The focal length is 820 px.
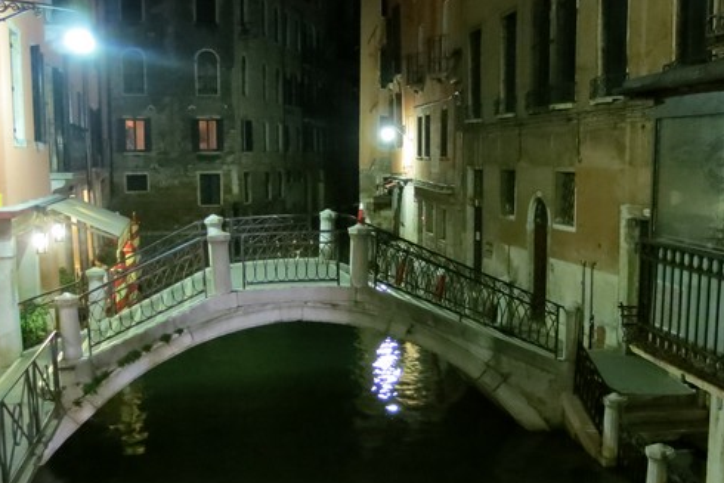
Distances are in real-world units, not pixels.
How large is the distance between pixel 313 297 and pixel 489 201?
7654mm

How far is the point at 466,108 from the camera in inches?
872

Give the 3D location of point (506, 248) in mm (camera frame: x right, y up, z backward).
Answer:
(3390, -185, -19720)

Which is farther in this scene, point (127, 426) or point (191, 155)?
point (191, 155)

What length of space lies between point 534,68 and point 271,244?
729 centimetres

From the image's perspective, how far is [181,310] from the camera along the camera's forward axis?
43.9 feet

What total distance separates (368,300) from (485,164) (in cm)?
757

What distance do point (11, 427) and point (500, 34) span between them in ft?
46.8

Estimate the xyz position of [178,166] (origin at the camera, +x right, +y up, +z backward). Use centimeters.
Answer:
(-799, 326, -3550)

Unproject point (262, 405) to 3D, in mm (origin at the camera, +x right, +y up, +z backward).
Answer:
(-2055, -3378, -16762)

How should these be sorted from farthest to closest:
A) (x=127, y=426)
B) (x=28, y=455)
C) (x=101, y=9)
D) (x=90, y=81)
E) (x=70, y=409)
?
(x=101, y=9) → (x=90, y=81) → (x=127, y=426) → (x=70, y=409) → (x=28, y=455)

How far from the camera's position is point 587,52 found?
15.8 meters

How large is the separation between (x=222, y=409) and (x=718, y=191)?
1126 cm

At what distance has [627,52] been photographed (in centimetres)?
1458

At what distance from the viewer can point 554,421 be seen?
14.5 metres

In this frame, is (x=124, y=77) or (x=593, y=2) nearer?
(x=593, y=2)

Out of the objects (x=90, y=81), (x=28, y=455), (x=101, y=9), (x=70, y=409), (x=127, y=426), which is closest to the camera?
(x=28, y=455)

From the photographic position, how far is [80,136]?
22.0 metres

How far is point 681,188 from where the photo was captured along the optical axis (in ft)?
27.3

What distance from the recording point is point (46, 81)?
53.4ft

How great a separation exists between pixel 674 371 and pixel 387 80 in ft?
76.5

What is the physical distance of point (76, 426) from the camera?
12447 mm

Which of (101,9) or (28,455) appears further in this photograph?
(101,9)
